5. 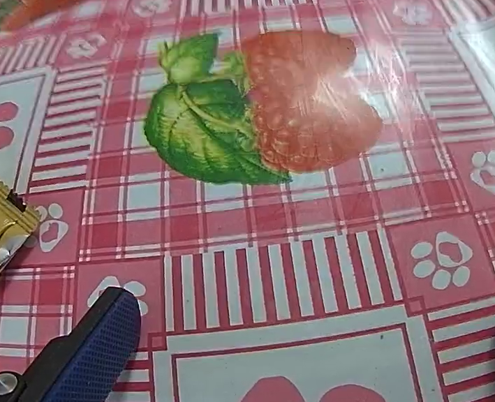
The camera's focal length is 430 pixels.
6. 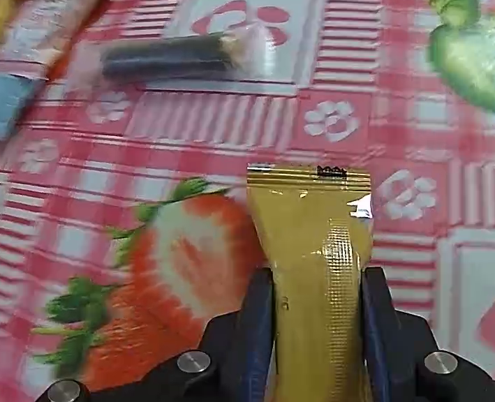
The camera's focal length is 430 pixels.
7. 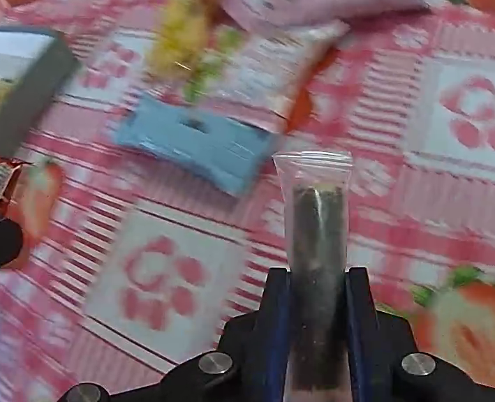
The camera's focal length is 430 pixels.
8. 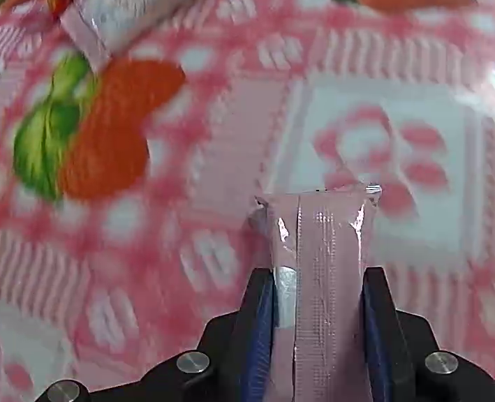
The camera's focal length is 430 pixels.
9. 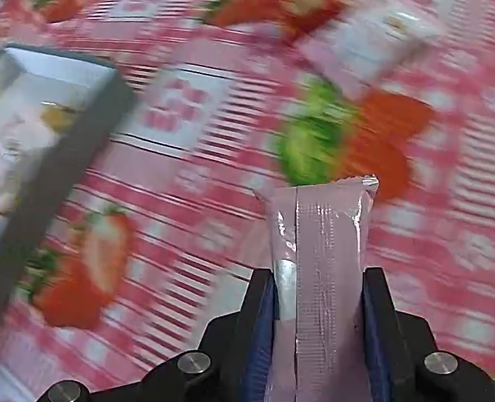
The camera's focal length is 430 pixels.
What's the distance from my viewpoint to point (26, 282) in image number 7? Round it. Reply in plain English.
Point (26, 282) in image number 7 sits 9 inches from the camera.
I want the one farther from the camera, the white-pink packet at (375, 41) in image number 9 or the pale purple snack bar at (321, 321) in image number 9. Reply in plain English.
Comparing the white-pink packet at (375, 41) in image number 9 with the pale purple snack bar at (321, 321) in image number 9, the object at greater depth is the white-pink packet.
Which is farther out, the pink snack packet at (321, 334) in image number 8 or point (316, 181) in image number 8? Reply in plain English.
For the pink snack packet at (321, 334) in image number 8 versus point (316, 181) in image number 8, the deeper object is point (316, 181) in image number 8.
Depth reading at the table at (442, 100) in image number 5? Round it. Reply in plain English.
The estimated depth of the table at (442, 100) in image number 5 from the camera is 6 inches.
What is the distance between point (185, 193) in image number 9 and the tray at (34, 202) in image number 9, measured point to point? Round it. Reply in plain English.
From point (185, 193) in image number 9 to the tray at (34, 202) in image number 9 it is 4 inches.
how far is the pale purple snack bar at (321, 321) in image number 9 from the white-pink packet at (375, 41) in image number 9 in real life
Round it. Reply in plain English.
The real-world distance between the white-pink packet at (375, 41) in image number 9 and the pale purple snack bar at (321, 321) in image number 9 is approximately 7 inches.
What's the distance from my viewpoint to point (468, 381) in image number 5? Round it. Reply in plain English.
The camera is separated from point (468, 381) in image number 5 by 4 inches.
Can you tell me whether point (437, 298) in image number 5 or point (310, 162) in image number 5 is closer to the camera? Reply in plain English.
Between point (437, 298) in image number 5 and point (310, 162) in image number 5, the lens is nearest to point (437, 298) in image number 5.
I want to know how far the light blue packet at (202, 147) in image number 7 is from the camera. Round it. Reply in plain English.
The light blue packet at (202, 147) in image number 7 lies at roughly 8 inches from the camera.
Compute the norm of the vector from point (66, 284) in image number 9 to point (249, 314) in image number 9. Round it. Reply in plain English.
The 3D distance between point (66, 284) in image number 9 and point (249, 314) in image number 9 comes to 7 inches.
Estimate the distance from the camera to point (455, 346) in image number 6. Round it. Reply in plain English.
The distance between the lens and point (455, 346) in image number 6 is 4 inches.
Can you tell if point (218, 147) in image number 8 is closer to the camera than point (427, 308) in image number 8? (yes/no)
No.
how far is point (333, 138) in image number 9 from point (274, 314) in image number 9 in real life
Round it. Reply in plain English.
From point (274, 314) in image number 9 to point (333, 138) in image number 9 it is 5 inches.
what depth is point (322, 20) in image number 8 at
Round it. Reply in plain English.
Measured from the camera, point (322, 20) in image number 8 is 7 inches away.
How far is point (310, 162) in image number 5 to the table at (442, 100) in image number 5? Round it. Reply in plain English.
A straight line from point (310, 162) in image number 5 to the table at (442, 100) in image number 5 would be 2 inches long.
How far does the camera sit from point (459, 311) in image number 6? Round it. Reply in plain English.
As far as I can tell, point (459, 311) in image number 6 is 4 inches from the camera.
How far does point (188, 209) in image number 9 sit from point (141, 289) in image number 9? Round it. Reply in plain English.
The Euclidean distance from point (141, 289) in image number 9 to point (188, 209) in image number 9 measures 2 inches.
